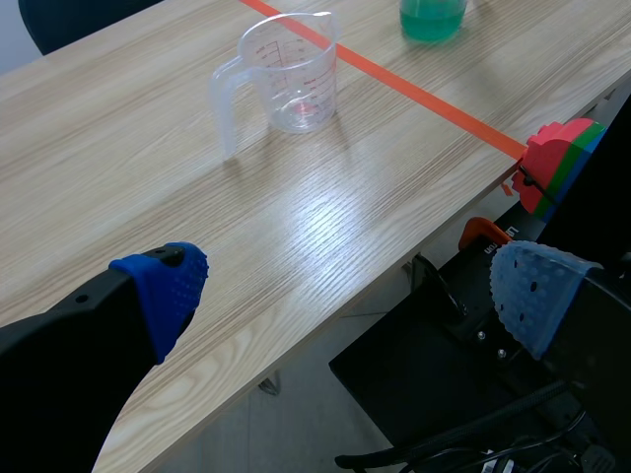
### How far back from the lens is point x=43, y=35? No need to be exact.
approx. 57 centimetres

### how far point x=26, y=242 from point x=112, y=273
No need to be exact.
approx. 36 centimetres

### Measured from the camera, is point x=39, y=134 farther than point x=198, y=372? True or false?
true

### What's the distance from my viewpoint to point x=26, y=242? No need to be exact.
approx. 37 centimetres

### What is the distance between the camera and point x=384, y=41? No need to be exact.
approx. 48 centimetres

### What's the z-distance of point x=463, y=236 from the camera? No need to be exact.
approx. 60 centimetres

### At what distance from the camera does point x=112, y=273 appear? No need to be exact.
approx. 9 centimetres

